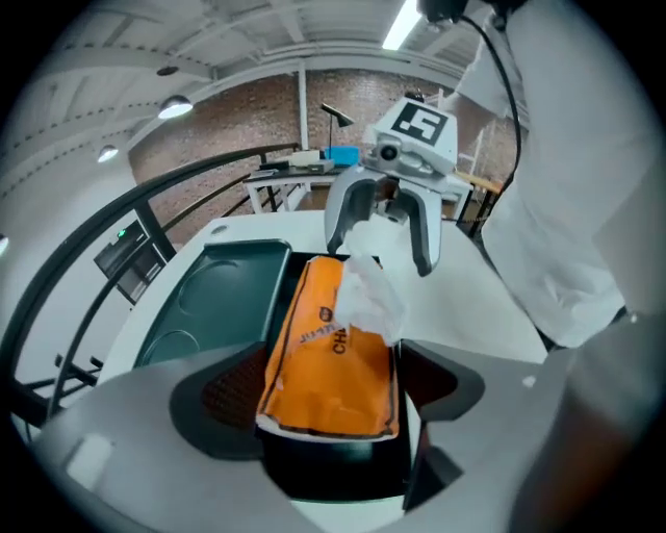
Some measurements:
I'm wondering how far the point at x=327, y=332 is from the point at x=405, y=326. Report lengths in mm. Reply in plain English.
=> Straight-line distance, the point at x=405, y=326 to the point at x=327, y=332: 143mm.
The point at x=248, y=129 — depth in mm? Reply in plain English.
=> The point at x=248, y=129 lies at roughly 2291mm from the camera.
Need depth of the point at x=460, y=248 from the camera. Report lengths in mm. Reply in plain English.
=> From the lens, the point at x=460, y=248 is about 316mm away.
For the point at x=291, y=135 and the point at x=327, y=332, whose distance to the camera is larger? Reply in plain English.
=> Of the point at x=291, y=135 and the point at x=327, y=332, the one sitting further away is the point at x=291, y=135.
